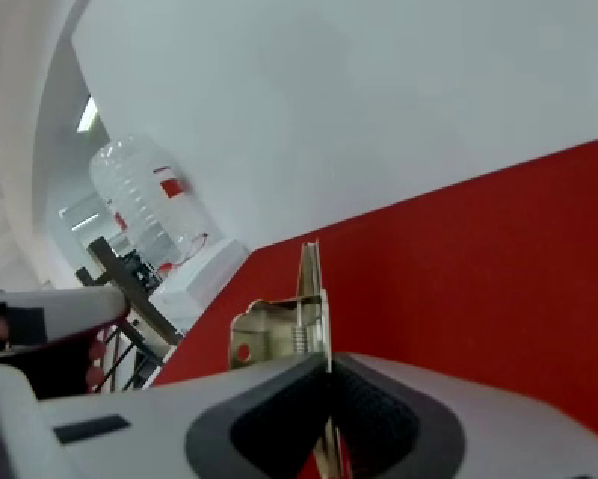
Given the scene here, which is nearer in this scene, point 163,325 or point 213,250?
point 213,250

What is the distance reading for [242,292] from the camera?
0.607 meters

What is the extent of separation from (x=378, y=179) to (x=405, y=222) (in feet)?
0.514

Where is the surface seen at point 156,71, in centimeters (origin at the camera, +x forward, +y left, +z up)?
(61.2, 49.6, 55.9)

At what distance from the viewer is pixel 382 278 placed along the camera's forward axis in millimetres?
364

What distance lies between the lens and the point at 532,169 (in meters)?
0.353

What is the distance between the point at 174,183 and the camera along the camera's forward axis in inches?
27.57

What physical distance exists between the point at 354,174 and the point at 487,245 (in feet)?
1.238

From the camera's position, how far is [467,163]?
459mm

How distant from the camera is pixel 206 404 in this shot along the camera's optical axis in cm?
5.5

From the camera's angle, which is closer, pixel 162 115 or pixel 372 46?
pixel 372 46

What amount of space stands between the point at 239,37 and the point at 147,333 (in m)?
3.580

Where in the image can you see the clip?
[296, 305]

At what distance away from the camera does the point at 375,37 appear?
39.7cm

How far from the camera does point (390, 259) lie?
397 millimetres

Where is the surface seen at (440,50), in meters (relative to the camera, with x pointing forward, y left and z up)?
(0.361, -0.302, 0.426)

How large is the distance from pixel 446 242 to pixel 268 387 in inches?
15.29

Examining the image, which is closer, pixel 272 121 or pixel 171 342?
pixel 272 121
